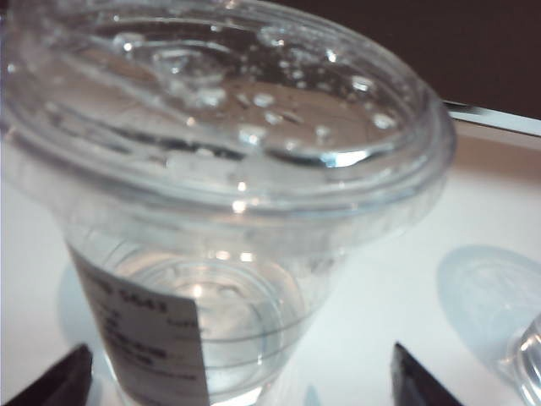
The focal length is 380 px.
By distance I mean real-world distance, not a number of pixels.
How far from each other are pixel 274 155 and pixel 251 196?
0.06 meters

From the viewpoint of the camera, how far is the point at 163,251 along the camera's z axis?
200 millimetres

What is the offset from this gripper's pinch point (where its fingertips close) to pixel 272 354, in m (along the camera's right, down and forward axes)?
(0.007, 0.028, 0.073)

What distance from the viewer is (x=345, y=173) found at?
293 mm

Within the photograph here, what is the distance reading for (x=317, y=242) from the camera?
22.9cm

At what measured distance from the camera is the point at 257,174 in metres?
0.27

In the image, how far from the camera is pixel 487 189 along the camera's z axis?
0.32 m

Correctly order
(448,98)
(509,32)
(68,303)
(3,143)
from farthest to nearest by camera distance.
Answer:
(448,98) > (509,32) > (3,143) > (68,303)

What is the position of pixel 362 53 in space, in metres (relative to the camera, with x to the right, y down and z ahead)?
(0.080, -0.142, 0.365)

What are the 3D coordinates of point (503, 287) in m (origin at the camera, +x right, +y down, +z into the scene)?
(0.135, 0.050, 0.231)

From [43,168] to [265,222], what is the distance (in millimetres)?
133

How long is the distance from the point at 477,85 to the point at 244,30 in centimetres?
23.4

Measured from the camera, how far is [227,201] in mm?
234

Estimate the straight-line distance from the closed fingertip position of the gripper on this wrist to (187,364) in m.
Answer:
0.01

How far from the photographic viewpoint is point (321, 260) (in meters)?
0.22

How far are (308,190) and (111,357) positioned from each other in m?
0.18

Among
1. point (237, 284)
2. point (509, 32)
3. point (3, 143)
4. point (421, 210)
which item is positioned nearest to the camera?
point (237, 284)

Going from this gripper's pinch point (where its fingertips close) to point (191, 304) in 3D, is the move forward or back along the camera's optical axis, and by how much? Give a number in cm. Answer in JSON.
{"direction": "back", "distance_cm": 2.1}

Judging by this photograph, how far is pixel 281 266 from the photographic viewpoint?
20.9cm

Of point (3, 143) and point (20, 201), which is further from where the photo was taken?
point (3, 143)

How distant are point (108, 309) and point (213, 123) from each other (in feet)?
0.80

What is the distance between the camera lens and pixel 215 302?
0.598 ft

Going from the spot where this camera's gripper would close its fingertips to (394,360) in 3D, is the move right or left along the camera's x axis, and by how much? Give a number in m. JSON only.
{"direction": "right", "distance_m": 0.063}

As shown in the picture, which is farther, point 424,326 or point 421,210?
point 421,210

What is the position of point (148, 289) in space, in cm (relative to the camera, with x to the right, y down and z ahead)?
(-2.4, 1.6, 7.2)

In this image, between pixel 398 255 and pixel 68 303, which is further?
pixel 398 255

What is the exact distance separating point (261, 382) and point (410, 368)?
0.09m
